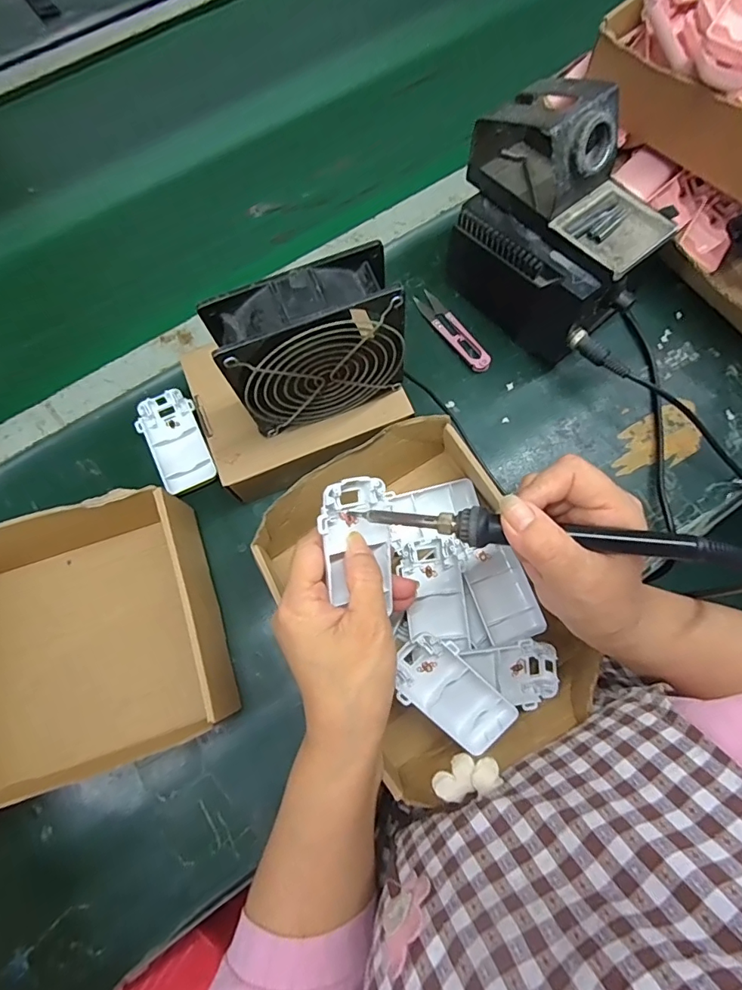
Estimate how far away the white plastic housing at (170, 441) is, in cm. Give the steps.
Edges: (156, 396), (195, 489)
Real size ≈ 9.1 cm
Apparent size = sqrt((195 - 156)^2 + (489 - 396)^2) = 101 px
Focal length ≈ 480 px
Depth = focal length * real size / apparent size = 480 * 9.1 / 101 = 43.2 cm
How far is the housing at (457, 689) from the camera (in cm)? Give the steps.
Edges: (400, 649), (496, 741)
Real size ≈ 9.2 cm
Apparent size = sqrt((496 - 400)^2 + (741 - 649)^2) = 133 px
Depth = focal length * real size / apparent size = 480 * 9.2 / 133 = 33.2 cm
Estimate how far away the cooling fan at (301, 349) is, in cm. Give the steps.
Edges: (215, 364), (405, 296)
Real size ≈ 14.0 cm
Apparent size = sqrt((405 - 215)^2 + (364 - 296)^2) = 202 px
Depth = focal length * real size / apparent size = 480 * 14.0 / 202 = 33.3 cm
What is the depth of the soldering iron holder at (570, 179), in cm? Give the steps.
Edges: (517, 94), (633, 270)
Real size ≈ 16.2 cm
Apparent size = sqrt((633 - 517)^2 + (270 - 94)^2) = 211 px
Depth = focal length * real size / apparent size = 480 * 16.2 / 211 = 36.9 cm
